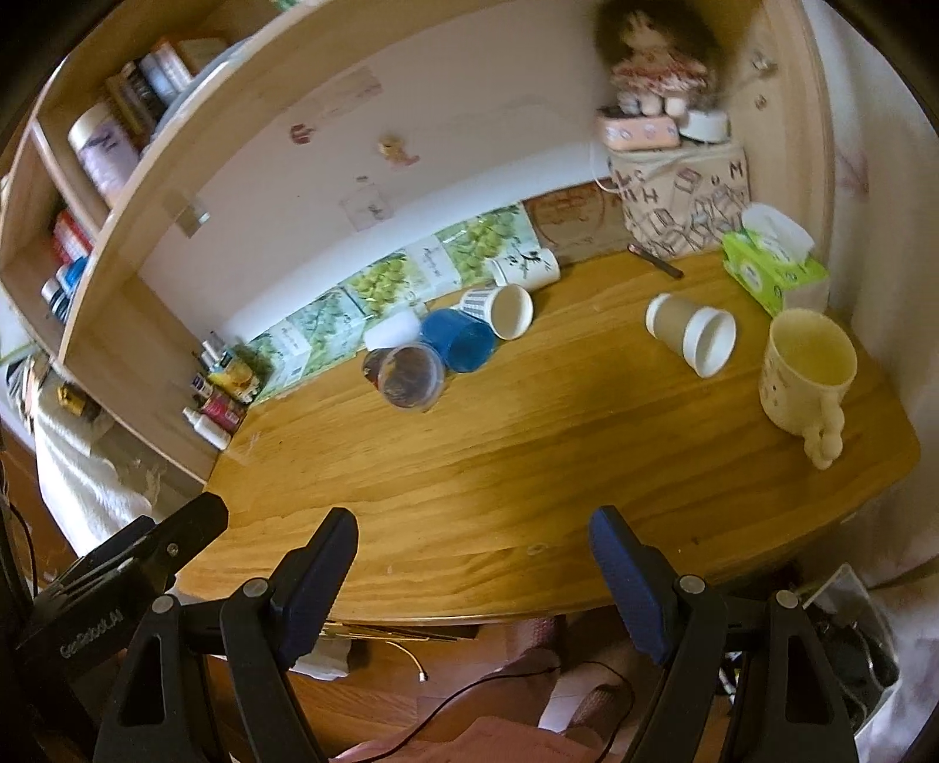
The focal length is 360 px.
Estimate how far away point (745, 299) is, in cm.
34.5
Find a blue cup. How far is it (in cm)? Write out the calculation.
Position in the image: (461, 340)
Opposite edges: (439, 354), (477, 319)
Apparent span = sqrt((477 - 439)^2 + (354 - 319)^2) = 52 px
True span: about 6.4 cm
Depth = focal length * true span / apparent span = 360 * 6.4 / 52 = 44.3 cm
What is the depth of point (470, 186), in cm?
49.3
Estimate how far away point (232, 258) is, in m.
0.546
